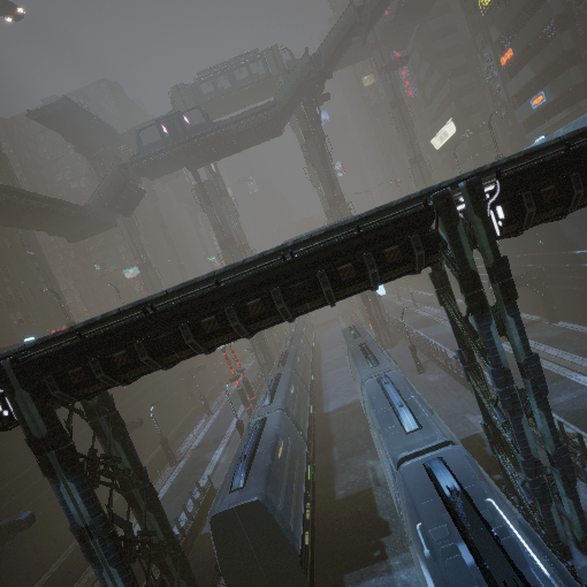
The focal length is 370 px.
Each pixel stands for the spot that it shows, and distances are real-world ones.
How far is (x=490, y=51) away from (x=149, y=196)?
63.9 m

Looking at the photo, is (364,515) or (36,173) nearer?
(364,515)

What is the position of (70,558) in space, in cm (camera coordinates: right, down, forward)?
(-1377, 1660, 2330)

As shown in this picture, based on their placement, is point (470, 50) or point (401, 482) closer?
point (401, 482)

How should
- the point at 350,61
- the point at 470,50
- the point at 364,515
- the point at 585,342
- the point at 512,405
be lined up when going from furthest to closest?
the point at 350,61
the point at 470,50
the point at 585,342
the point at 364,515
the point at 512,405

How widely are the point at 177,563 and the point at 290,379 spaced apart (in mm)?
15700

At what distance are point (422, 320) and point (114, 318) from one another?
137 ft

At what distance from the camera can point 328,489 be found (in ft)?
69.3

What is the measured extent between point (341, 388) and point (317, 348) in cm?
2379

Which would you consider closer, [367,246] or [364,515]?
[367,246]

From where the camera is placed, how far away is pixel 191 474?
28408mm

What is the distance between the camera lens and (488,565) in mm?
6117

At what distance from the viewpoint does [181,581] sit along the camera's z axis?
14046 mm

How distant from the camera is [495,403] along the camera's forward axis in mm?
11352

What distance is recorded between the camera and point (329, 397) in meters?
36.0

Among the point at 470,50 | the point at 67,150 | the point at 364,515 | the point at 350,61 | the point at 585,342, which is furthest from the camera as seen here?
the point at 67,150

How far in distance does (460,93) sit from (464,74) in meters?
2.87

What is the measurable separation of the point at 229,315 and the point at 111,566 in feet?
28.8

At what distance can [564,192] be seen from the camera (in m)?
9.45

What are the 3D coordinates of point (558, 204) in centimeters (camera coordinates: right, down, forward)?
(735, -244, 976)

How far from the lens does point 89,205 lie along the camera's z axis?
149 feet

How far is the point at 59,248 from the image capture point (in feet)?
264

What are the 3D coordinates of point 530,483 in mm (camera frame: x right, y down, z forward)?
(7195, 5799, 10379)
